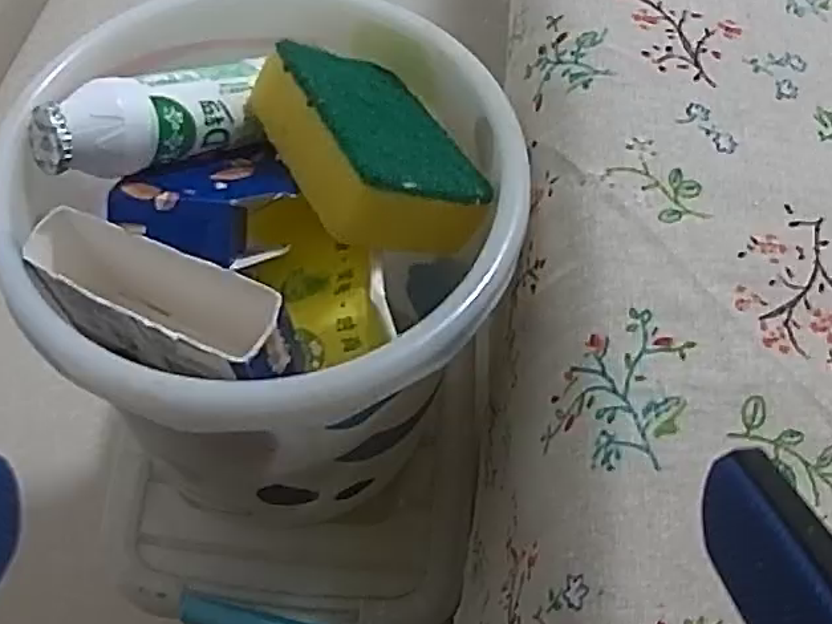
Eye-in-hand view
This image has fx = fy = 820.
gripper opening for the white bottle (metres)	0.033
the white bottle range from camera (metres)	0.272
